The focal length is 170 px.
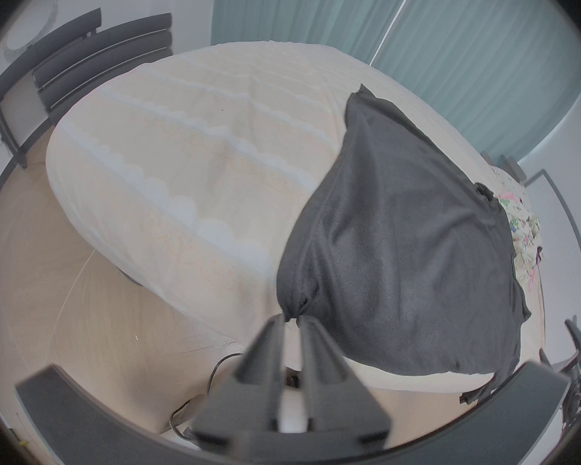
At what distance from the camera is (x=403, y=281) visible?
0.375ft

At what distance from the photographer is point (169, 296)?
0.337 ft

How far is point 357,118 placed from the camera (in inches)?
7.69

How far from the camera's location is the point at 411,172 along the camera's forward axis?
193 millimetres

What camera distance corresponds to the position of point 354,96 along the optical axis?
0.797 ft

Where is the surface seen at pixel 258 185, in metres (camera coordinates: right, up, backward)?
(-0.024, 0.035, -0.123)

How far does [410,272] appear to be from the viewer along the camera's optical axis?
121 mm

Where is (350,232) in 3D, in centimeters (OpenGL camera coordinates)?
(4.3, 0.0, -11.8)

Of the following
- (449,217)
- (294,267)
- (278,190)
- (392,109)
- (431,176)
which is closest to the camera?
(294,267)

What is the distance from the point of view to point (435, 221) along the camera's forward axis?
16.6cm

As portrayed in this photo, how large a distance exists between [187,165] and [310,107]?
7.10 inches

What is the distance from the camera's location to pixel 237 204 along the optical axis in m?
0.113

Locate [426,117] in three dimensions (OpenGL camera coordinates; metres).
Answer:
(0.524, 0.440, -0.469)

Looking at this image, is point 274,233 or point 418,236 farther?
point 418,236

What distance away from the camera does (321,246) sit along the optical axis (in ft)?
0.363

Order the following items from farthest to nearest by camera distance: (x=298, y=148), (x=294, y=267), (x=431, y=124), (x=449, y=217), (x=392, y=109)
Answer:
(x=431, y=124)
(x=392, y=109)
(x=449, y=217)
(x=298, y=148)
(x=294, y=267)

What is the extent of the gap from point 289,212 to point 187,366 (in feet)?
1.886

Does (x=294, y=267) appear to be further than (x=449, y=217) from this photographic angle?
No

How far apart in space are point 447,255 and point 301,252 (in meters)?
0.174

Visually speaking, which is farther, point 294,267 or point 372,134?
point 372,134

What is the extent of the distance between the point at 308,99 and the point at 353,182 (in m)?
0.171

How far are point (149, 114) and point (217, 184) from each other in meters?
0.133

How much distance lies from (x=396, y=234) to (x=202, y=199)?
0.505 ft
